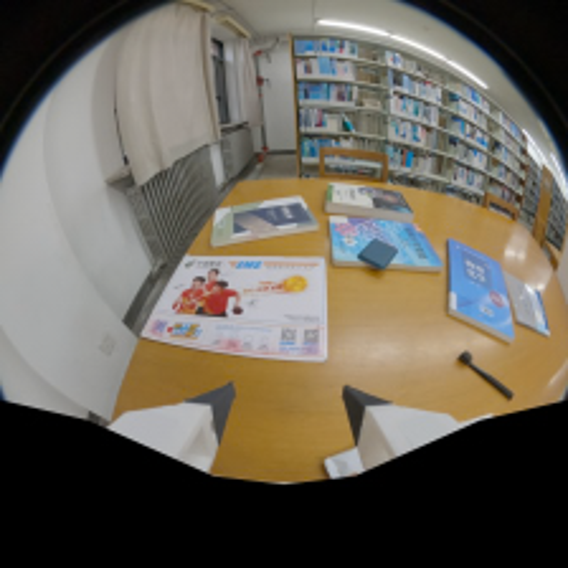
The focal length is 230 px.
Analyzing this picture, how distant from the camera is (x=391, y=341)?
0.308 m

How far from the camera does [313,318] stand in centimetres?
34.8

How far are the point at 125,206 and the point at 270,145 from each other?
3607mm

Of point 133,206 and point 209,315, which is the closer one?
point 209,315

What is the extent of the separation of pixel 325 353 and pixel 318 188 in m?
0.603

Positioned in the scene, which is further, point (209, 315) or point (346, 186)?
point (346, 186)

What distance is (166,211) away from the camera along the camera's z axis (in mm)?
1413

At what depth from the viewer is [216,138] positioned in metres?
1.835

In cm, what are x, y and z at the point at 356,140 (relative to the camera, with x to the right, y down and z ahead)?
(80.1, -161.1, 197.8)

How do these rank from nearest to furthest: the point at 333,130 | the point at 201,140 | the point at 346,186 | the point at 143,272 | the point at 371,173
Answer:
the point at 346,186 → the point at 143,272 → the point at 201,140 → the point at 333,130 → the point at 371,173

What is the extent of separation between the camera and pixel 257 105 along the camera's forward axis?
3.063m

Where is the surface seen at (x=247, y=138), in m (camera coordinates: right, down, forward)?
(-0.645, -2.582, 3.215)

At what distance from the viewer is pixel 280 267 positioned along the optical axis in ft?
1.435

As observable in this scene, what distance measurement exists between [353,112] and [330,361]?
8.595 ft

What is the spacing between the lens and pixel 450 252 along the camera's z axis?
1.432 ft

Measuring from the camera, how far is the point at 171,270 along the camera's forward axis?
1.605 m

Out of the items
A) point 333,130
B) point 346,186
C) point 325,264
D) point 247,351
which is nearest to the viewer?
point 247,351

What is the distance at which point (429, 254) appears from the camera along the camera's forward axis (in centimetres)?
42.6

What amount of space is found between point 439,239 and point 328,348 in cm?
46.3

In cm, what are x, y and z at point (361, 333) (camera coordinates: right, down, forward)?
(11.9, 7.4, 32.4)

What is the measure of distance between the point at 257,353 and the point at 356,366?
14.3 centimetres

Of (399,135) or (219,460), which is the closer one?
(219,460)

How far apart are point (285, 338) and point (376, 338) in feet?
0.462
